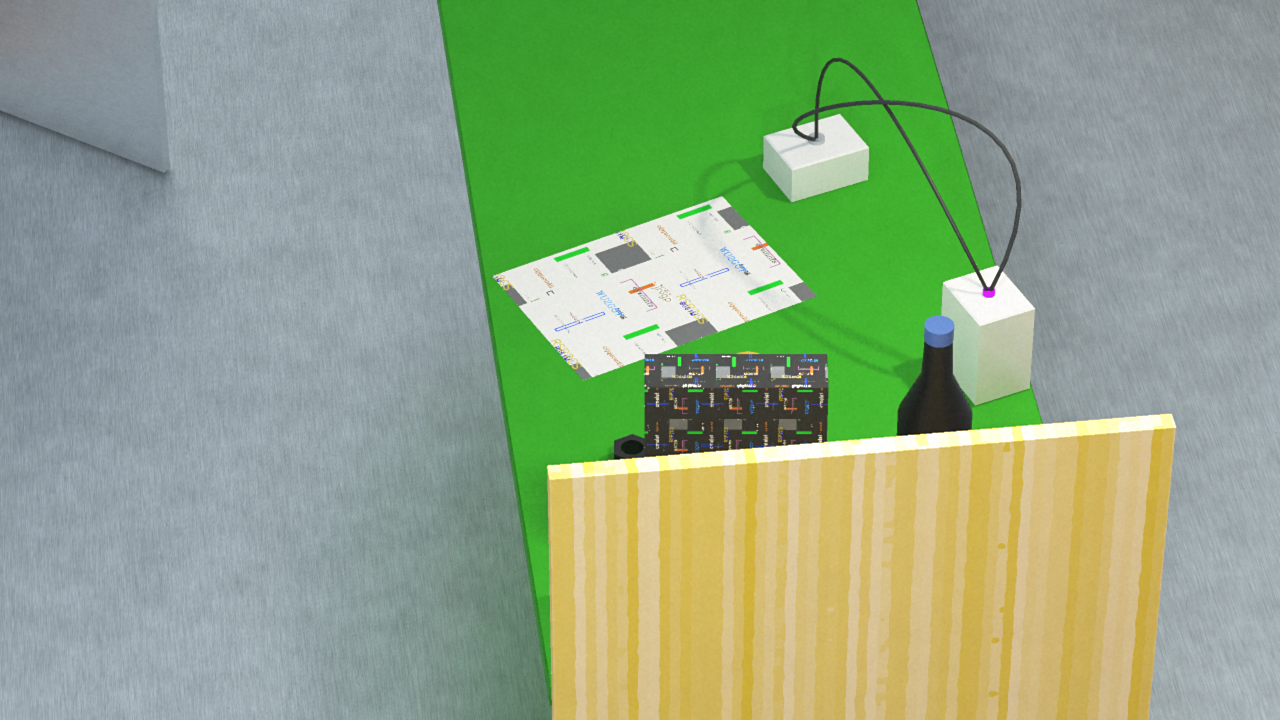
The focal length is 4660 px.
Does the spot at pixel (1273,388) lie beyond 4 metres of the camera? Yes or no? Yes.
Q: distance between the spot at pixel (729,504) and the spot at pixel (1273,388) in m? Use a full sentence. The vector from the spot at pixel (729,504) to the spot at pixel (1273,388) has a length of 1.84 metres.
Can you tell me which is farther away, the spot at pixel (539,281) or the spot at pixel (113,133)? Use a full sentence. Of the spot at pixel (539,281) and the spot at pixel (113,133), the one with the larger depth is the spot at pixel (113,133).
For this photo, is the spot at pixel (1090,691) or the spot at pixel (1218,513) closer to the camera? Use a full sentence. Comparing how far the spot at pixel (1090,691) and the spot at pixel (1218,513) are from the camera, the nearer is the spot at pixel (1090,691).
